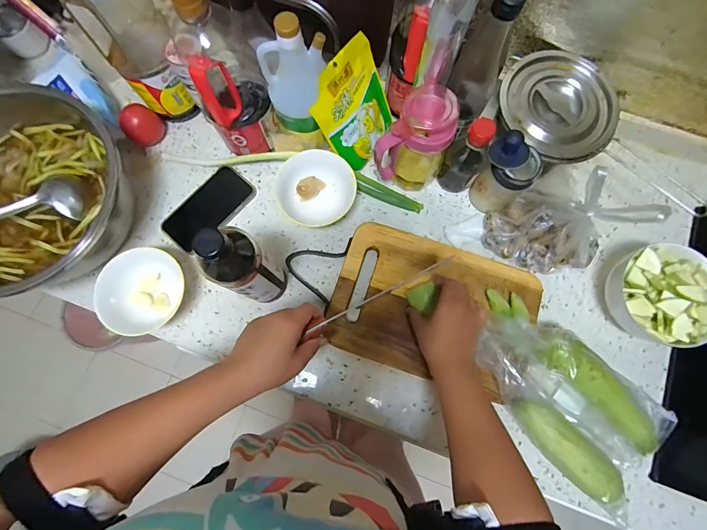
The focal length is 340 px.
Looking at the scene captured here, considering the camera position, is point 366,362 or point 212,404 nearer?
point 212,404

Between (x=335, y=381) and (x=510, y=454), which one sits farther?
(x=335, y=381)

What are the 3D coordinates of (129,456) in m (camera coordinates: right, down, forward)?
(-0.191, 0.163, 0.287)

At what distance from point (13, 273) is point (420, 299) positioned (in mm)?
583

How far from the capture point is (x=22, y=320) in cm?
160.7

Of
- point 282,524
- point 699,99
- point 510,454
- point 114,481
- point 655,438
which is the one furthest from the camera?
point 699,99

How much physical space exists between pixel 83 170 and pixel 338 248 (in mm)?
399

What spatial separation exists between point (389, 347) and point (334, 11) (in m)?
0.49

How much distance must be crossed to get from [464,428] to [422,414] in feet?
0.50

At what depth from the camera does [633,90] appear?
52.3 centimetres

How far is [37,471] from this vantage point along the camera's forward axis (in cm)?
25.8

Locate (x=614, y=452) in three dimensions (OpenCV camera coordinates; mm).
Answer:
(357, 256, 460)

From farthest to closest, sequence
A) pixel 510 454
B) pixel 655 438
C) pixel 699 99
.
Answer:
pixel 699 99
pixel 655 438
pixel 510 454

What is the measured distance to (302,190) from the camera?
0.52 meters

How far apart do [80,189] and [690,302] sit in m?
0.87

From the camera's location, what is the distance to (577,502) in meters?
0.47

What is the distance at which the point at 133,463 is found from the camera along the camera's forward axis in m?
0.29

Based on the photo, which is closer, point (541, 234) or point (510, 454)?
point (510, 454)

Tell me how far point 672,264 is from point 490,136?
31.2 centimetres

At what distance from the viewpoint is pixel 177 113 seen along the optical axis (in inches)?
22.32

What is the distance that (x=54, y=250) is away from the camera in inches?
19.11

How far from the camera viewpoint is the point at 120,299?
0.49 meters

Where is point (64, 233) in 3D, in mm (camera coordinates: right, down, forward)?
(-421, -45, 489)
